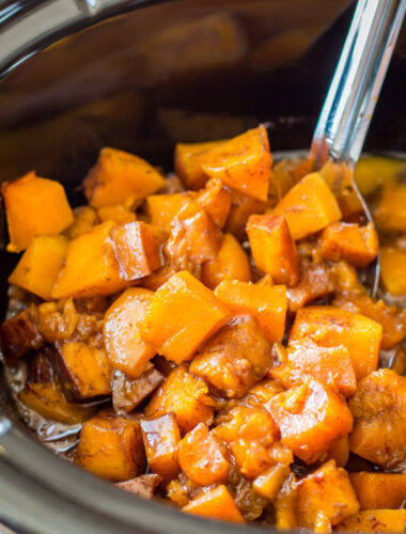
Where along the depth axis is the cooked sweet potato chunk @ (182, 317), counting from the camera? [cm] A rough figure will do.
It's 32 centimetres away.

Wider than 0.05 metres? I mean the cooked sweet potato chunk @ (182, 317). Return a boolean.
false

